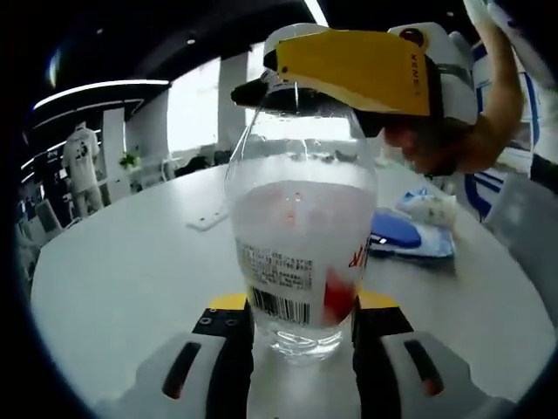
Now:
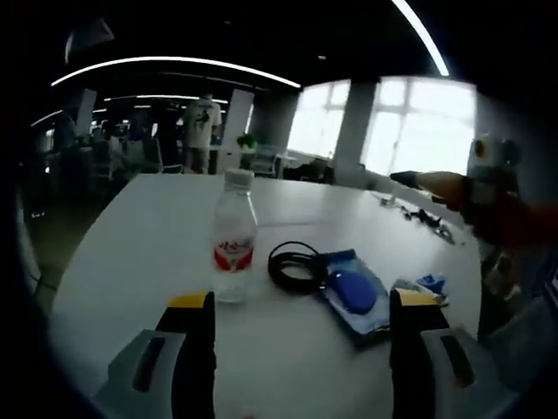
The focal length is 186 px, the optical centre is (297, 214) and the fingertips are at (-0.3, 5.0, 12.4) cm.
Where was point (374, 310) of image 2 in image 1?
[422, 235]
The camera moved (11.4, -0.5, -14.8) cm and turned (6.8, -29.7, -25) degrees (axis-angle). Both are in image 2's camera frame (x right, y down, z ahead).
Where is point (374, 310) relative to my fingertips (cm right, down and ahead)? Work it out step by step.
Same point in image 1: (422, 235)
Lens distortion: too large to triangulate
Depth by eye ≈ 25.5 cm
Right of the camera ≈ 12.6 cm
Down from the camera ≈ 15.5 cm
From the fingertips = (right, down, depth) - fingertips = (12.6, 15.5, 25.5) - (-0.3, 5.0, 12.4) = (12.9, 10.5, 13.1) cm
Between the fingers? no
